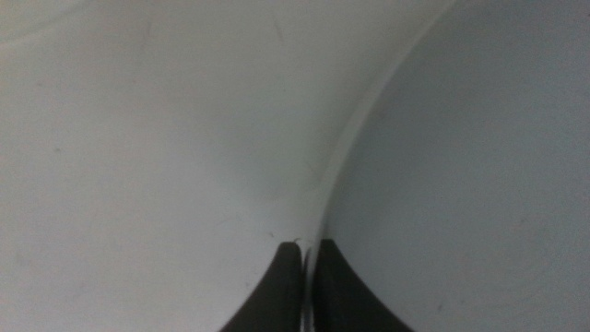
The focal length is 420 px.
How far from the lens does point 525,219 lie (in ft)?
0.500

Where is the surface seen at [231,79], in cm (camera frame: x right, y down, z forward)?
(-2.1, -2.8, 13.1)

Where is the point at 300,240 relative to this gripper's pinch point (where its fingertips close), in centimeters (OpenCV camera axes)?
(-0.4, -0.2, 3.2)

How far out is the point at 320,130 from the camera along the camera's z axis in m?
0.142

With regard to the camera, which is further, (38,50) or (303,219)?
(303,219)

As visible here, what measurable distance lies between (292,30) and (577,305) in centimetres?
16.1

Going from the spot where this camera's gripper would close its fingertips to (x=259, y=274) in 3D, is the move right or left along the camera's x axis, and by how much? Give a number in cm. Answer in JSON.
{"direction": "left", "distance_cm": 1.8}

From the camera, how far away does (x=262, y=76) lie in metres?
0.133

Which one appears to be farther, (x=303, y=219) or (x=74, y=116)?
(x=303, y=219)

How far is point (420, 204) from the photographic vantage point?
0.141m

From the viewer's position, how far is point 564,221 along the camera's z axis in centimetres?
15.8

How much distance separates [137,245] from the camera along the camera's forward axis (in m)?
0.139

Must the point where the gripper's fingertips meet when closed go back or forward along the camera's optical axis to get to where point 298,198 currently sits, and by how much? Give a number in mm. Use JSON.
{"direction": "forward", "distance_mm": 26}

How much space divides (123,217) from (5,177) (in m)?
0.035

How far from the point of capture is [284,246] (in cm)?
11.2

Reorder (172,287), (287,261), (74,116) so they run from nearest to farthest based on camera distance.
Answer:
1. (287,261)
2. (74,116)
3. (172,287)

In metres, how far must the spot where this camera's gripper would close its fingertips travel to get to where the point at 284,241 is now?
0.032

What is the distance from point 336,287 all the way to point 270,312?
1.6 cm

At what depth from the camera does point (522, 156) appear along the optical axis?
0.478 feet

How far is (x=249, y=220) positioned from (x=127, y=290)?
0.047m

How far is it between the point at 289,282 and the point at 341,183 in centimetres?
5.5

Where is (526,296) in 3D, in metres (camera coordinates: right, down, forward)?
(0.088, 0.050, 0.162)

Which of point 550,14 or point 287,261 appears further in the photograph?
point 550,14

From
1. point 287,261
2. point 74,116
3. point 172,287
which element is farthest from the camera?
point 172,287

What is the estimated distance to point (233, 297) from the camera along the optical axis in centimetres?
15.3

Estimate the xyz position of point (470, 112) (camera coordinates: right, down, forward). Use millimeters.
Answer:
(56, -18, 138)

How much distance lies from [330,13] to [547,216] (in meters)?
0.108
